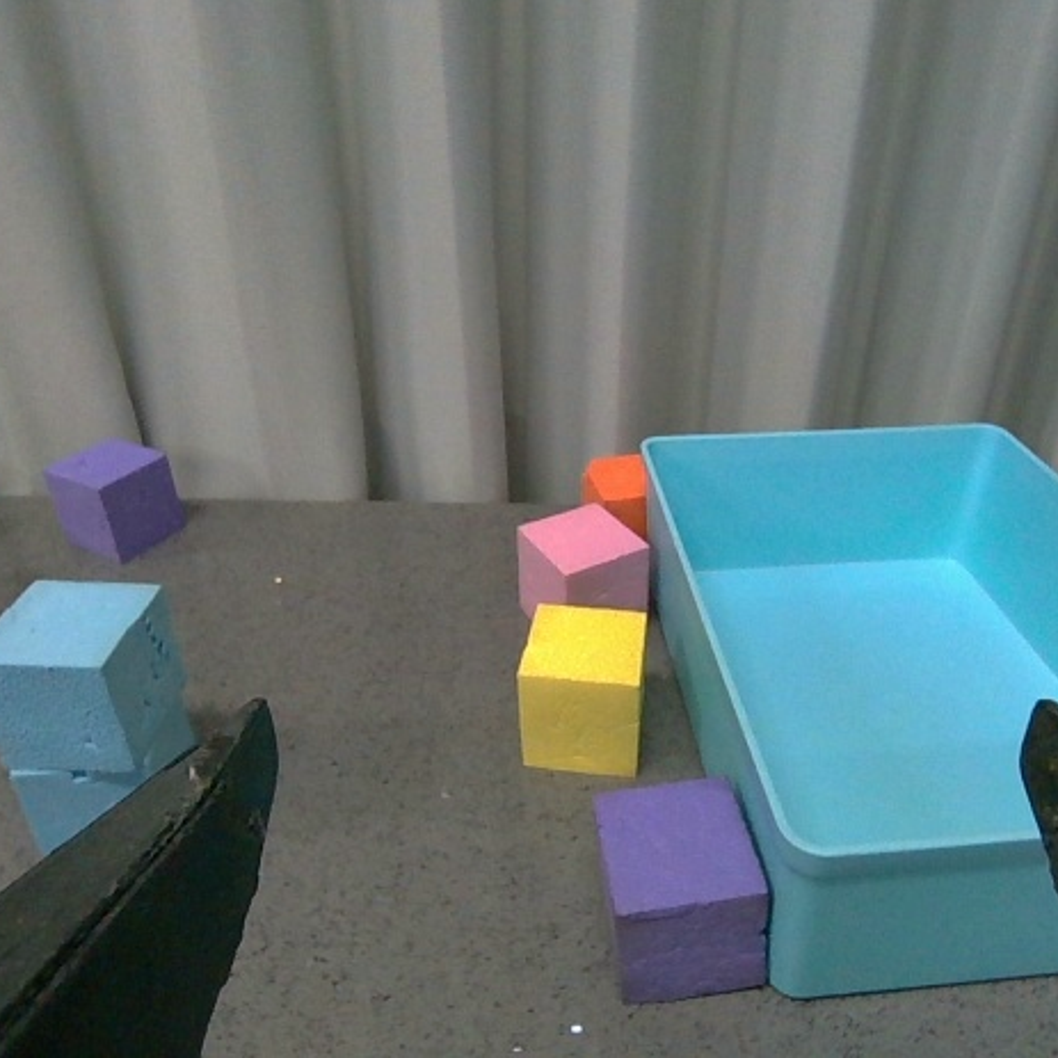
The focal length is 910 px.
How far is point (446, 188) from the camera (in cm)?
60.0
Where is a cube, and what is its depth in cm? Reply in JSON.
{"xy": [679, 862], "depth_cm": 34.8}
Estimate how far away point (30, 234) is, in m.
0.61
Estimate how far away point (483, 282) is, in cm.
64.1
